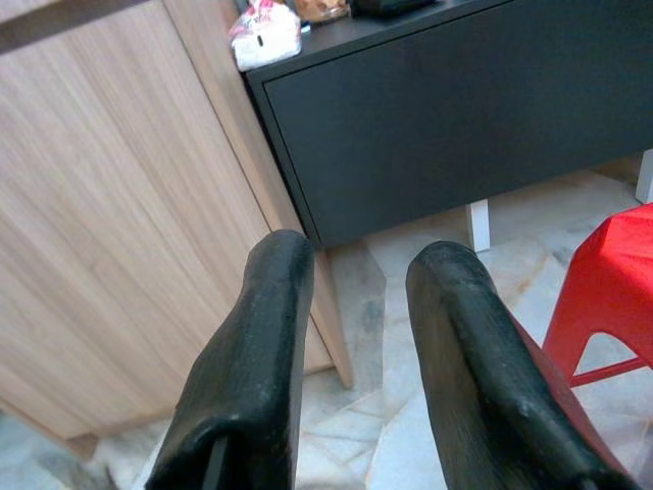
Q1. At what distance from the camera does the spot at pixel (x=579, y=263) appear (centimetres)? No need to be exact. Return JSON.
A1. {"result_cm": 34}

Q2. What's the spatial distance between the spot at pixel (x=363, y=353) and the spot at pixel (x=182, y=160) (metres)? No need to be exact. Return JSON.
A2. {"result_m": 0.54}

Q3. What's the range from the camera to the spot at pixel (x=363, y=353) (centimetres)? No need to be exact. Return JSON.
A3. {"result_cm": 83}

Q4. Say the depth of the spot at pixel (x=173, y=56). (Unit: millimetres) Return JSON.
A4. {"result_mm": 396}

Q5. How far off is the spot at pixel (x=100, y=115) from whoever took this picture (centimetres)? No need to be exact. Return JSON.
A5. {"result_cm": 42}

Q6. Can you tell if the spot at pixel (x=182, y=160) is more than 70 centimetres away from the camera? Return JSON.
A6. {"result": false}

